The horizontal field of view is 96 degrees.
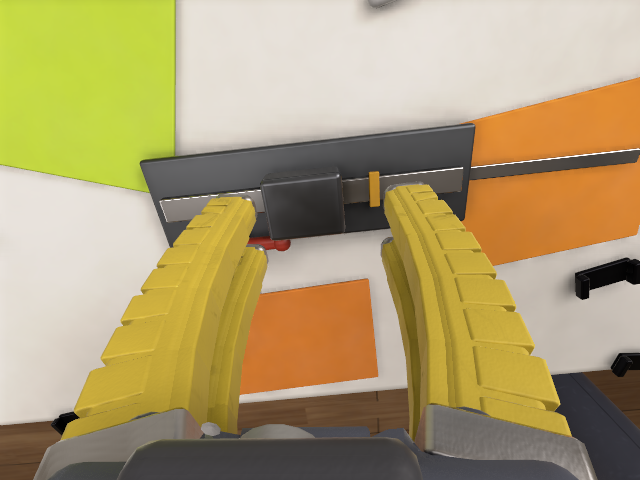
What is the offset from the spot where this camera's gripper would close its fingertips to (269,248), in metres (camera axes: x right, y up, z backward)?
(-0.042, -0.011, -0.092)

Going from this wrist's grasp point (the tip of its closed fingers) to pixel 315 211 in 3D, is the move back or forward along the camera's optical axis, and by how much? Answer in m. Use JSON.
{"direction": "forward", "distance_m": 0.055}

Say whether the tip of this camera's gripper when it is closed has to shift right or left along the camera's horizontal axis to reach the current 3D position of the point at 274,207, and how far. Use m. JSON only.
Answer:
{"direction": "left", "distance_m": 0.032}

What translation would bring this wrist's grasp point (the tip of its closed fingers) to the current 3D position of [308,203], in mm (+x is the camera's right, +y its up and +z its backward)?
(-8, 21, -53)

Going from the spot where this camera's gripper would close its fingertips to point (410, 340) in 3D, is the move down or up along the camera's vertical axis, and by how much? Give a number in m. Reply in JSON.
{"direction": "down", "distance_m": 0.039}

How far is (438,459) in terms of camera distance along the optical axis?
0.047 m

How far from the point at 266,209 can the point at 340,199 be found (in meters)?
0.052

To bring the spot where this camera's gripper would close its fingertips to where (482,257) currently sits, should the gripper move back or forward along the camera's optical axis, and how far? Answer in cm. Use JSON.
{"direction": "back", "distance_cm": 5.9}

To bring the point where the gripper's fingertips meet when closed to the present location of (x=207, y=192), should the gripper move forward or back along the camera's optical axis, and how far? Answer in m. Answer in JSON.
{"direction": "forward", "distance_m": 0.087}

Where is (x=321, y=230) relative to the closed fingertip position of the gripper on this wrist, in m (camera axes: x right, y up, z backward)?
(0.001, 0.003, -0.062)

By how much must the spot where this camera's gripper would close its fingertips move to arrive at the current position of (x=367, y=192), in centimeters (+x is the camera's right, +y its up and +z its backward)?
(3.7, 3.4, -8.2)

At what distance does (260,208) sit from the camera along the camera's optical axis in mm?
233

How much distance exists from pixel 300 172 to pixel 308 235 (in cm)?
4.5

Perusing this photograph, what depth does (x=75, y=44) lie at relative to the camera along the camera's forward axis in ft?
0.648

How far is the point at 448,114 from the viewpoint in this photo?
0.741 ft

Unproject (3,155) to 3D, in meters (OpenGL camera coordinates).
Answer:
(-0.248, 0.066, -0.227)

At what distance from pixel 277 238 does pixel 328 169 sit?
61mm

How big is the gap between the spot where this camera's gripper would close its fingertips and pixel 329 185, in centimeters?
5.8

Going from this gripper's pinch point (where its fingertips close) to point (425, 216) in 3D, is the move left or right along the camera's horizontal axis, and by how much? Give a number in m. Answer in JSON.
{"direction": "right", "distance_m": 0.039}

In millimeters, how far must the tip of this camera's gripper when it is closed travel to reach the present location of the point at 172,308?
81
